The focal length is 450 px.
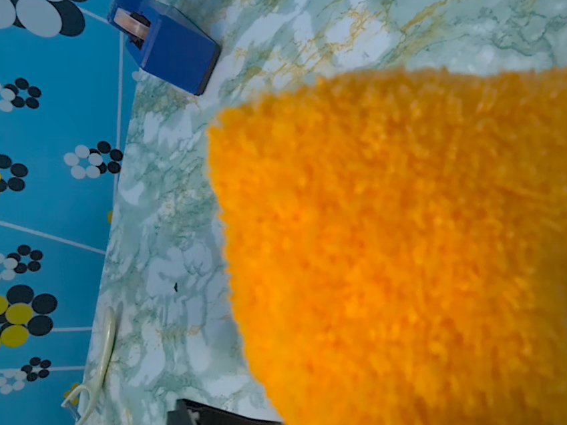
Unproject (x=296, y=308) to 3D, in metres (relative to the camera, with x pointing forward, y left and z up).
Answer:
(0.064, -0.002, -0.012)

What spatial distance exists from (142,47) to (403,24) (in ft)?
1.060

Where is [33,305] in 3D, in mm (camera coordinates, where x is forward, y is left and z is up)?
(761, 324, -129)

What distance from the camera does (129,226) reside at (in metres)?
0.698

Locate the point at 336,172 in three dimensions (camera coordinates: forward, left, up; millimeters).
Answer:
(62, -7, 5)

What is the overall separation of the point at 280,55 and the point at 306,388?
1.529 feet

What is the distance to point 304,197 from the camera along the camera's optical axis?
0.064m

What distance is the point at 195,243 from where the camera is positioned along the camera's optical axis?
562 mm

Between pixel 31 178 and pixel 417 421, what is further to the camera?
pixel 31 178

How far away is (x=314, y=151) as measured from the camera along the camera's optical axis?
0.064 meters

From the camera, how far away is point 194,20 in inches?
26.14

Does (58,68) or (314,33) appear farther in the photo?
(58,68)

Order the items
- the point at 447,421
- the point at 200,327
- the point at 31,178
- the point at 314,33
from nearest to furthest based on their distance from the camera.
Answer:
the point at 447,421
the point at 314,33
the point at 200,327
the point at 31,178

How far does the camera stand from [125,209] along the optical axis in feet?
2.356

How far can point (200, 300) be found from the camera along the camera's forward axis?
1.741 ft

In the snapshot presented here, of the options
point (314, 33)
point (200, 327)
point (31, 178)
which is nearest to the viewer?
point (314, 33)

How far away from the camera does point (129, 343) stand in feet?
2.081

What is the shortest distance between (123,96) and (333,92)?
0.806 m

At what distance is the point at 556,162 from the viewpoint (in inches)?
2.08

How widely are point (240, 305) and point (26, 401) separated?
2.598ft

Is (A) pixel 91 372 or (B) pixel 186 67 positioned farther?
(A) pixel 91 372

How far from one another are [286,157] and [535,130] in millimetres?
34

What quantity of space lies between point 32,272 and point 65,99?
0.757ft
